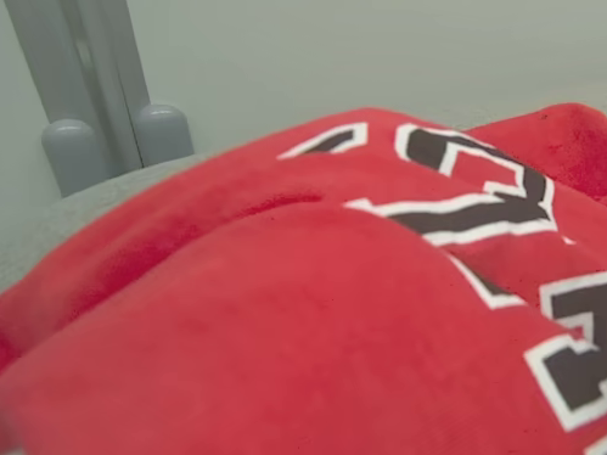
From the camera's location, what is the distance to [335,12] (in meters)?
0.546

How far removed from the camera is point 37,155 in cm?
56.8

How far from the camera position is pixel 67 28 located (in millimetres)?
510

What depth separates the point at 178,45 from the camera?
0.535 m

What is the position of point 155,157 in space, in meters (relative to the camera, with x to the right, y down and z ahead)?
(-0.123, -0.062, 0.582)

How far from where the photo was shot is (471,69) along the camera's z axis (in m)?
0.620

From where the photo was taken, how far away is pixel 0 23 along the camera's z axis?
0.496 meters

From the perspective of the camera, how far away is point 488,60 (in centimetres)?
61.8

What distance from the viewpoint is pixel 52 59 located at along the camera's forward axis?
521 mm

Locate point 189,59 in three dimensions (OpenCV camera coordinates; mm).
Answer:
(-91, -141, 544)

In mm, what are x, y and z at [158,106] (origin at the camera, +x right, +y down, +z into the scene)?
(-116, -103, 558)

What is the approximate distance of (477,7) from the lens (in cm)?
57.5
